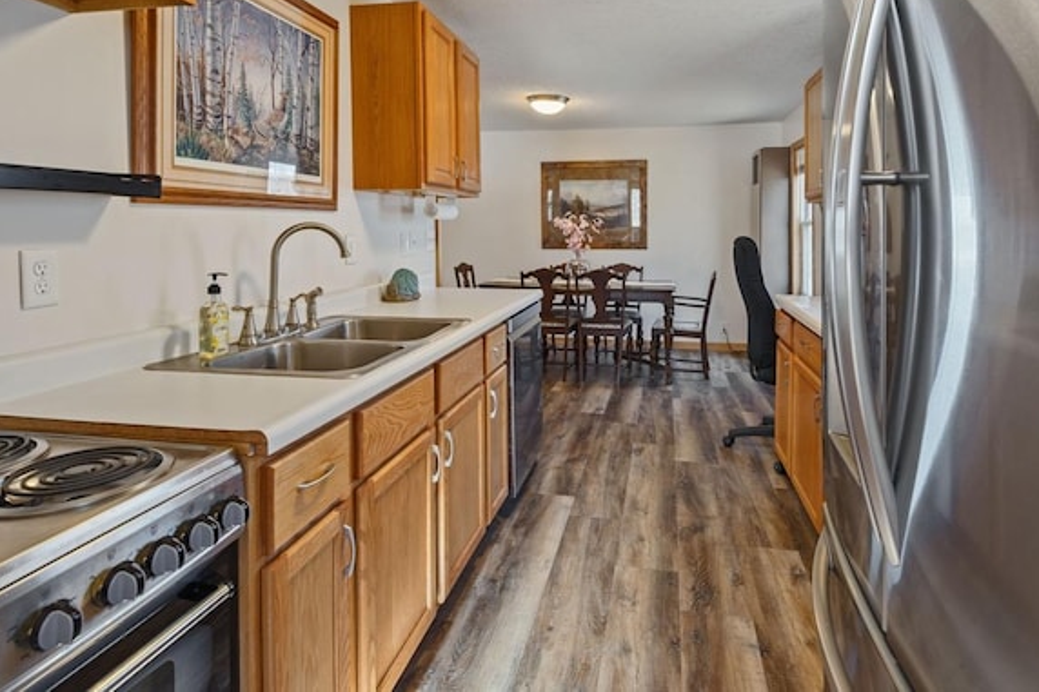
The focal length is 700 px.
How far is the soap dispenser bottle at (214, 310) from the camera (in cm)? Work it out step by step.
Endpoints: (214, 271), (214, 357)
Actual size: about 21.4 cm
Size in pixels = 357 - 271 = 86 px
Distance = focal length * actual size / size in pixels = 700 * 21.4 / 86 = 174.2 cm
